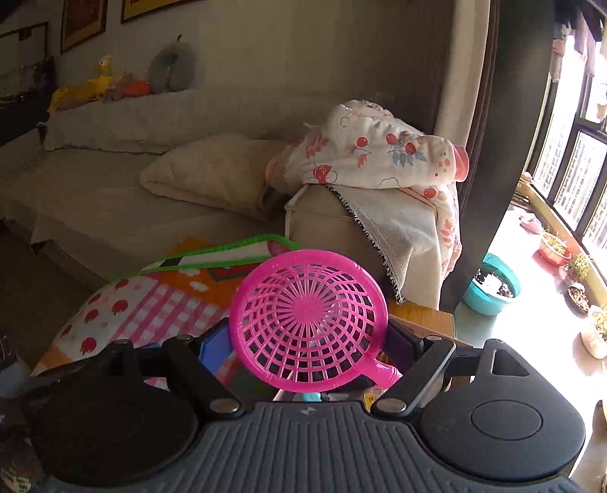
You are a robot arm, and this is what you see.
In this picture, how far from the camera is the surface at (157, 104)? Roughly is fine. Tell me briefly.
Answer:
Approximately 104 cm.
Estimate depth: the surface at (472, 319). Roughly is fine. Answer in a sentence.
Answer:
It's roughly 114 cm from the lens.
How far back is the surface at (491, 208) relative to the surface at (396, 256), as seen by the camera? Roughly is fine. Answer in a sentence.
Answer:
The gap is 44 cm.
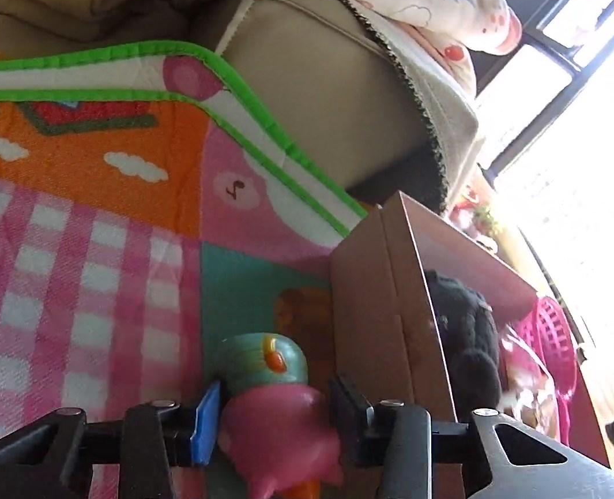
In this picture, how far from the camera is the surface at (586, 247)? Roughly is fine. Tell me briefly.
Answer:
Approximately 202 cm.
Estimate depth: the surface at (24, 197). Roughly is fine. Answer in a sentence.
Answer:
It's roughly 17 cm from the lens.
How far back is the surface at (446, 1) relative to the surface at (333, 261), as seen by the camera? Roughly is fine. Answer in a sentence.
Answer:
The gap is 7 cm.
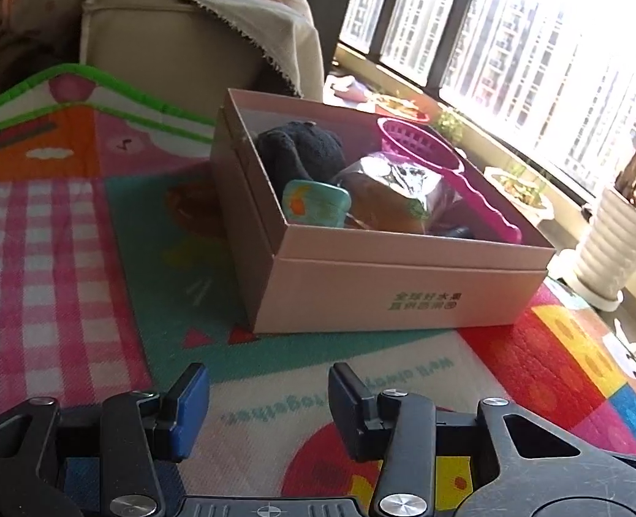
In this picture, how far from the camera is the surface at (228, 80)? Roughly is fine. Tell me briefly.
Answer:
Approximately 44 cm.
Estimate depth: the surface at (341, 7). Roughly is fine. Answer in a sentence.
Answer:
It's roughly 102 cm from the lens.
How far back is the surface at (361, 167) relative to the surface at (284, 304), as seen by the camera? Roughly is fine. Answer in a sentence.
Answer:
The gap is 5 cm.
